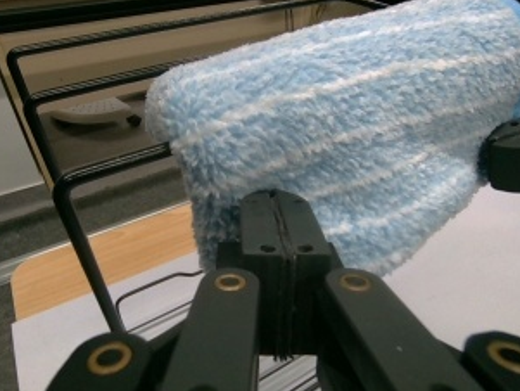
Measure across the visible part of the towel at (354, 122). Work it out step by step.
Real size ≈ 8.9 cm
Opposite edges: (326, 23), (395, 266)
Size in pixels = √((395 - 326)² + (266 - 23)²) = 253 px
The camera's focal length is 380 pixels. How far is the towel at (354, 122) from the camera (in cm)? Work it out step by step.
Distance from the camera = focal length × real size / size in pixels = 380 × 8.9 / 253 = 13.4 cm
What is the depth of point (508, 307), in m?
0.372
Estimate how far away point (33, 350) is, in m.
0.328
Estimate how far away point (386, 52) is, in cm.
12.7
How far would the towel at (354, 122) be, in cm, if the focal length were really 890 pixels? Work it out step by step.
Distance from the camera = focal length × real size / size in pixels = 890 × 8.9 / 253 = 31.3 cm
